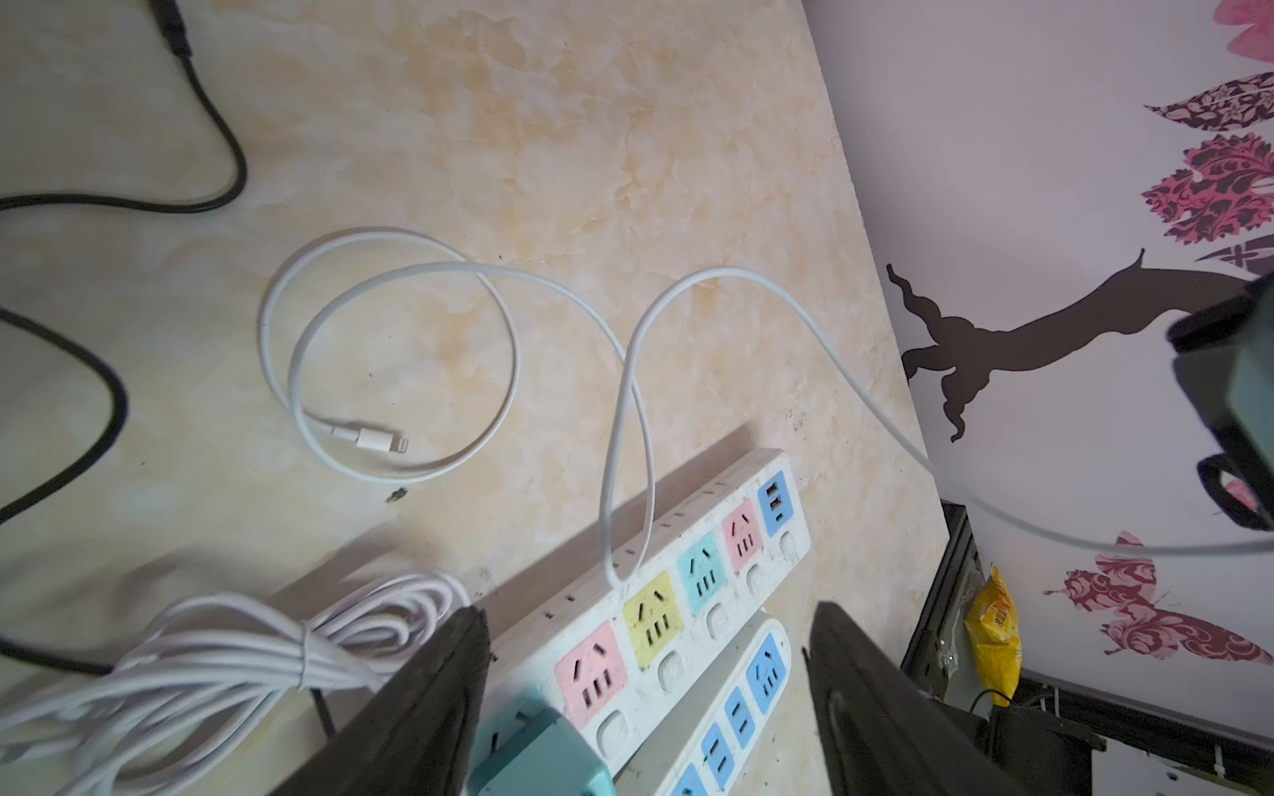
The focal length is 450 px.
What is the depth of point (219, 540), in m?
0.159
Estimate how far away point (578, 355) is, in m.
0.264
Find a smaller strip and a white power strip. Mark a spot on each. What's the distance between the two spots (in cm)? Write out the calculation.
Smaller strip: pixel (731, 718), depth: about 27.1 cm
White power strip: pixel (661, 668), depth: about 23.8 cm
Offset across the image: about 6.5 cm
Depth offset = 27.1 - 23.8 = 3.3 cm
Distance = sqrt(offset across the image^2 + depth offset^2) = sqrt(6.5^2 + 3.3^2) = 7.3 cm
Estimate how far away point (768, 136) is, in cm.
43.0
